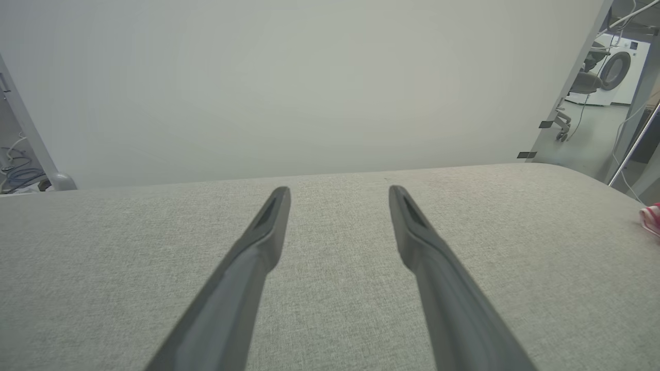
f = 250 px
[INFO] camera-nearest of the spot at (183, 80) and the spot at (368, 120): The spot at (183, 80)
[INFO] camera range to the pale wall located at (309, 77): 50 cm
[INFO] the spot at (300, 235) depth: 25 cm
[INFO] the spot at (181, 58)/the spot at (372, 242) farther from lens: The spot at (181, 58)
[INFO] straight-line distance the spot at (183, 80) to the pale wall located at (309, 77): 24 cm
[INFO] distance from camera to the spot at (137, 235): 23 cm
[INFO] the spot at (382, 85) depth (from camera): 53 cm
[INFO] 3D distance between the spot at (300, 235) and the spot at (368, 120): 39 cm
